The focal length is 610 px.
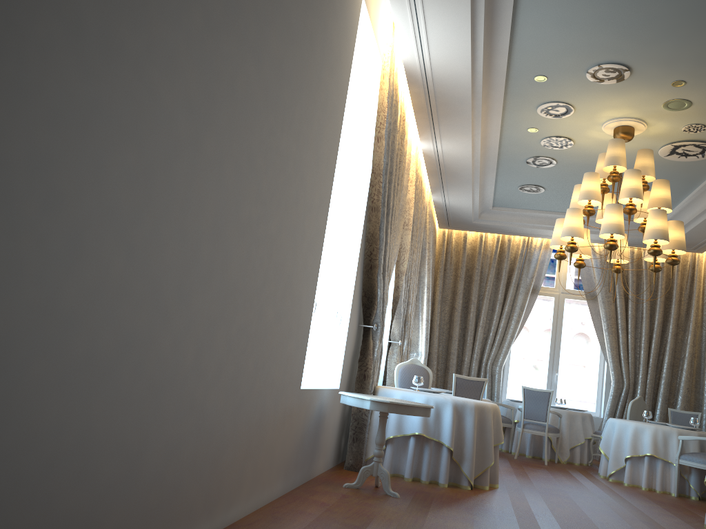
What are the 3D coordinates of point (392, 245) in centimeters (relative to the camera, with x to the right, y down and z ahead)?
(45, -21, 690)

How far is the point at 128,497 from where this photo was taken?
7.83 feet

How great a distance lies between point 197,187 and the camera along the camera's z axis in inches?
105

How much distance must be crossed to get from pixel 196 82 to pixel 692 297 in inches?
447

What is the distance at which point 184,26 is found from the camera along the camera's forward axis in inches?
94.9

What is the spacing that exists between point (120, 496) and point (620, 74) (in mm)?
6029

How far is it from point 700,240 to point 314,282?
880cm

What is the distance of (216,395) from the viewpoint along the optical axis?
3.09m

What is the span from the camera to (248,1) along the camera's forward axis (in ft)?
9.72

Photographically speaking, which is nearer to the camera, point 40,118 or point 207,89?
point 40,118

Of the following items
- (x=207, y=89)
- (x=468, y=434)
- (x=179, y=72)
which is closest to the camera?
(x=179, y=72)

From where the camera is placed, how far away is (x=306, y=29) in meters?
3.84

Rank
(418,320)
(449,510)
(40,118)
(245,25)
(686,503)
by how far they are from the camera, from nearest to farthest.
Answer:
(40,118), (245,25), (449,510), (686,503), (418,320)

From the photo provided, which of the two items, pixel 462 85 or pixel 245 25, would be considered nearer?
pixel 245 25

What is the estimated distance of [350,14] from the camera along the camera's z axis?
4827 millimetres

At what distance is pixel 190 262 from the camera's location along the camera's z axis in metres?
2.68

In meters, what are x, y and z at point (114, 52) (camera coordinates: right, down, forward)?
(-0.78, -0.69, 2.00)

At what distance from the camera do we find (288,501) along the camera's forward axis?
428cm

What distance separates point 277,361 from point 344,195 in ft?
8.82

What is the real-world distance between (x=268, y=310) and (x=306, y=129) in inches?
48.9

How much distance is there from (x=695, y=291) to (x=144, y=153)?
11.6 metres

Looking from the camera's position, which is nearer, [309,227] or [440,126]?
[309,227]

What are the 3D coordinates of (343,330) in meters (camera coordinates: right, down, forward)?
(-0.10, 0.65, 6.02)
